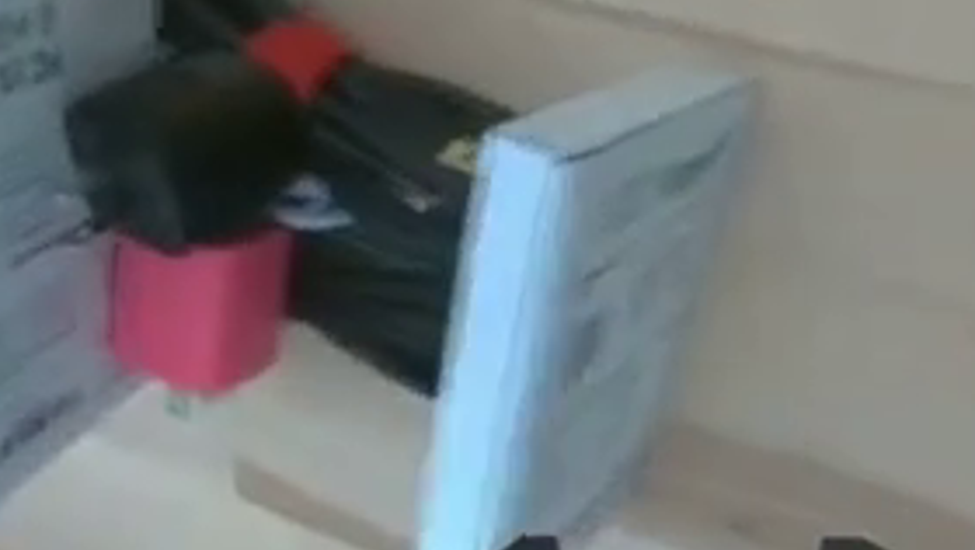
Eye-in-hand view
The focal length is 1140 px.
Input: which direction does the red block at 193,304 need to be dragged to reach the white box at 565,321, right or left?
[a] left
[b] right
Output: b
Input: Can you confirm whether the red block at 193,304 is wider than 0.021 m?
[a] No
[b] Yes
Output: b
